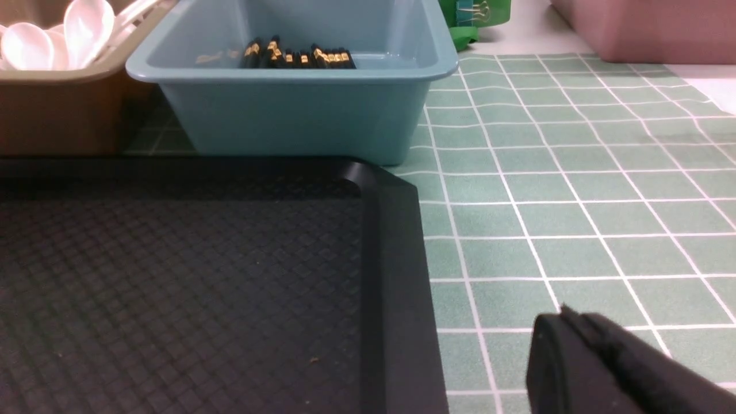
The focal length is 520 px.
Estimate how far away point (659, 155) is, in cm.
43.9
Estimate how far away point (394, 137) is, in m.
0.400
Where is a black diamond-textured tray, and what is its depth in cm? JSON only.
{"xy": [172, 276], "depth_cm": 31.7}
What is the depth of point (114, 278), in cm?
31.6
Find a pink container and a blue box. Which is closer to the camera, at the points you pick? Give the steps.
Pink container: at (638, 29), depth: about 56.2 cm
Blue box: at (287, 108), depth: about 37.0 cm
Compare the depths: 37.0 < 56.2
Answer: blue box
